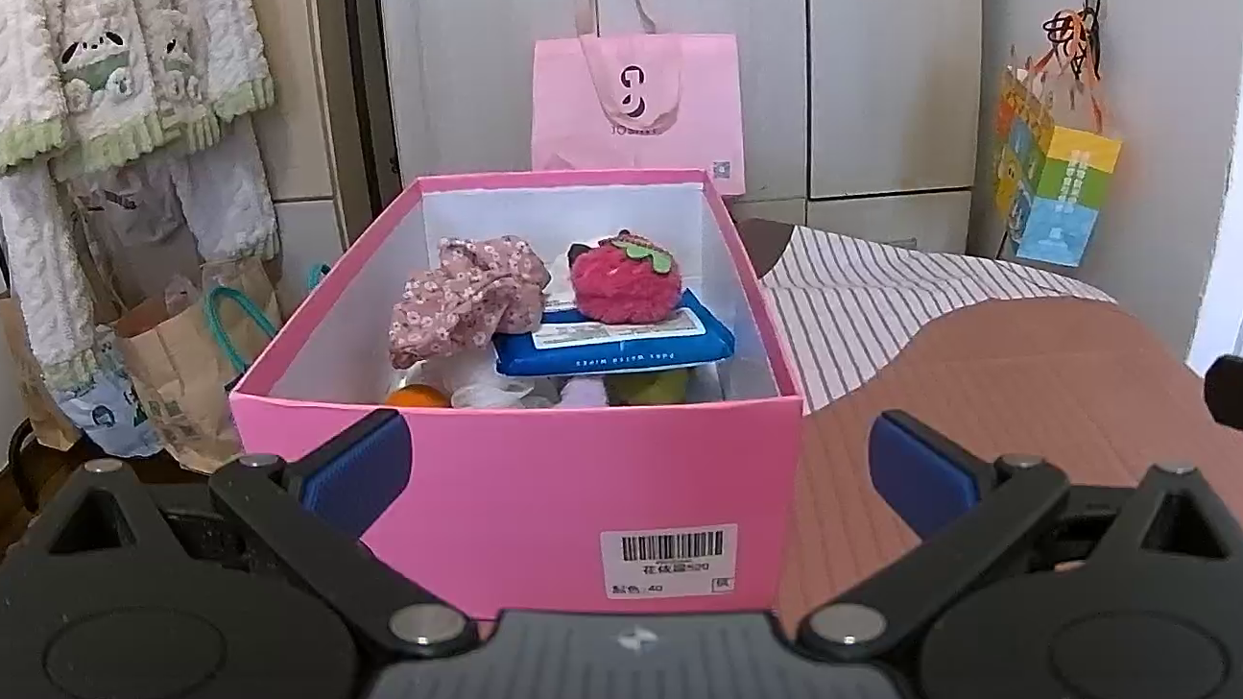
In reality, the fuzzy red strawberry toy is 6 centimeters wide.
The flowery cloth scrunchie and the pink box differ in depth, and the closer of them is the pink box.
